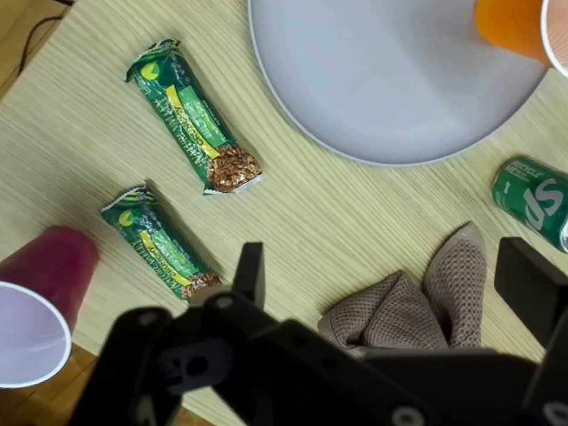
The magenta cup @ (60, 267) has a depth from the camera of 34.7 centimetres.
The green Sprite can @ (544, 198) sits 34.1 centimetres from the camera.
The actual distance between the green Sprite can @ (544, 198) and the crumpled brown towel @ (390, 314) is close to 17.5 centimetres.
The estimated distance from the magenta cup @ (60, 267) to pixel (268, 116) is 20.9 centimetres.
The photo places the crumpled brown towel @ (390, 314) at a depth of 42.5 centimetres.
